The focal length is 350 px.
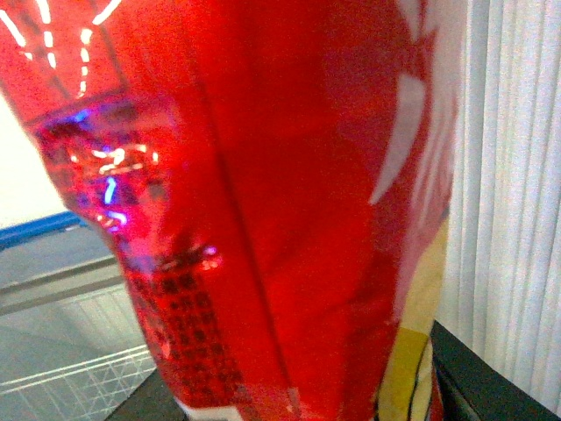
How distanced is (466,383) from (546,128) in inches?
16.98

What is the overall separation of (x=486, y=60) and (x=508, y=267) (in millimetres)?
283

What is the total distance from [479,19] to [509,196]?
218mm

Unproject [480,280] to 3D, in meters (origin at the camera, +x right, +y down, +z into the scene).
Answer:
(0.316, 0.103, 0.548)

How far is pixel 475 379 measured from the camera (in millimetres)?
66

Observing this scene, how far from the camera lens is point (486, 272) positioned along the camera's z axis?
53.1cm

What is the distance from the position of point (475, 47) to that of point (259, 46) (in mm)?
458

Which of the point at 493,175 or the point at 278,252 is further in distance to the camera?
the point at 493,175

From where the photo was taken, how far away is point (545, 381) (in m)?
0.520

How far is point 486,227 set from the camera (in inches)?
19.62

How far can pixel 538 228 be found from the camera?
17.04 inches

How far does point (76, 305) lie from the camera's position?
78.3cm

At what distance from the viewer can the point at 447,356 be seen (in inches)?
2.85

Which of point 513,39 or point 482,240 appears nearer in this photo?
point 513,39

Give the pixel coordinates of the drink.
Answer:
[289, 211]

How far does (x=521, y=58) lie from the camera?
14.98 inches

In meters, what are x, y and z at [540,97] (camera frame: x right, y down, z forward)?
(0.284, -0.128, 0.378)
